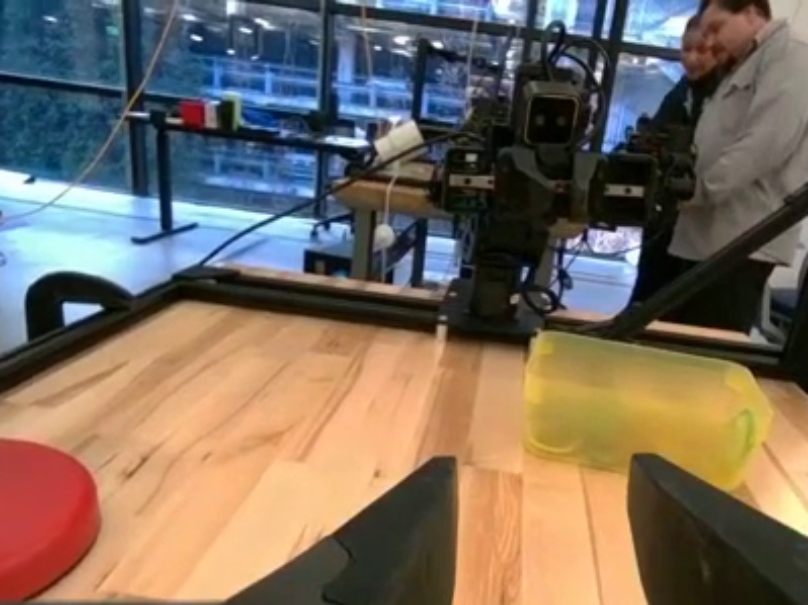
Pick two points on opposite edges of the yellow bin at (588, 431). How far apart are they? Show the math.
Actual size ≈ 18.2 cm
Edge pixels: (524, 390), (766, 432)
Apparent size = √((766 - 524)² + (432 - 390)²) = 246 px
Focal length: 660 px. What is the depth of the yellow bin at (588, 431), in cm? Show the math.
Distance = focal length · actual size / apparent size = 660 · 18.2 / 246 = 48.8 cm
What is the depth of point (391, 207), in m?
2.065
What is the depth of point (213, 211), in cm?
451.1
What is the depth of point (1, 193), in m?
4.409
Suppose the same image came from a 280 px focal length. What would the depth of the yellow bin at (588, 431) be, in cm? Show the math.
Distance = focal length · actual size / apparent size = 280 · 18.2 / 246 = 20.7 cm
